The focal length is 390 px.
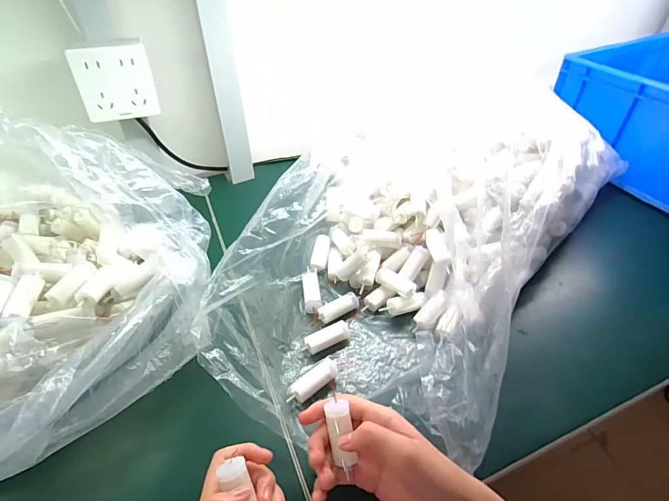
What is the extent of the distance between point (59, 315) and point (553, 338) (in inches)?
20.50

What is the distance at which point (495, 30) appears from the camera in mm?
1333

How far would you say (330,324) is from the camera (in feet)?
1.49

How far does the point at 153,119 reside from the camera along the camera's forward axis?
2.131ft

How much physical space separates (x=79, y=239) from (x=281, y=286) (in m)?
0.26

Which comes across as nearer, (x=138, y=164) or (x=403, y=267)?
(x=138, y=164)

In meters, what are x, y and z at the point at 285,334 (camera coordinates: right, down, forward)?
(-0.055, 0.094, 0.443)

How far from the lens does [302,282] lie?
498 mm

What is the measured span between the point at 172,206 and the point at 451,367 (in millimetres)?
342

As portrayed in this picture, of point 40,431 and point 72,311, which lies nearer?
point 40,431

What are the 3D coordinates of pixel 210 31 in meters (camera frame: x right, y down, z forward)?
(-0.170, -0.300, 0.539)

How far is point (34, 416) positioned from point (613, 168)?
2.571 ft

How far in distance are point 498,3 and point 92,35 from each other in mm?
1275

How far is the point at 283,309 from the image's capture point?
0.47 meters

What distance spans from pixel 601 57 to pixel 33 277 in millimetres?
917

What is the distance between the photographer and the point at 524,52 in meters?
1.30

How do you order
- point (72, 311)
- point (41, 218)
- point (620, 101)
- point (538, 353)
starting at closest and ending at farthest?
point (72, 311), point (538, 353), point (41, 218), point (620, 101)

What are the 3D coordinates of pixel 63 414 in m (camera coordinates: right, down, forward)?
(-0.211, 0.128, 0.307)

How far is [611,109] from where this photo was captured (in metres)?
0.65

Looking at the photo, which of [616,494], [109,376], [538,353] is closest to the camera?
[109,376]

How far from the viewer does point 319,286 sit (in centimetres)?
50.2

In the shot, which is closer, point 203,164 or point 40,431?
point 40,431

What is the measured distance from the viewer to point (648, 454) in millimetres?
1017
